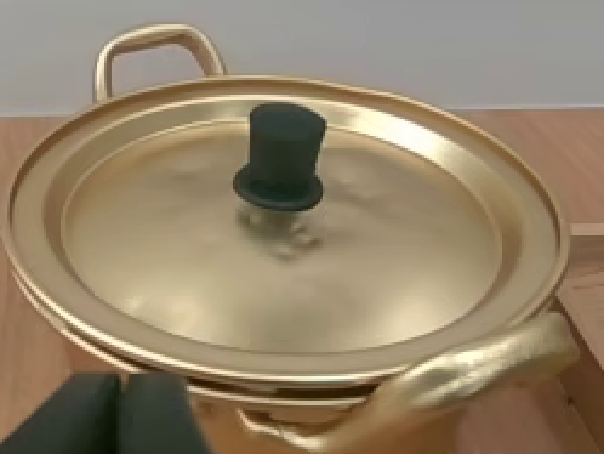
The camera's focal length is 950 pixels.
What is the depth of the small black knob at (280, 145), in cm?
28.4
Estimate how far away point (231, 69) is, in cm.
49.1
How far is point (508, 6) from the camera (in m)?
0.49
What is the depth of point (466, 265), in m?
0.27
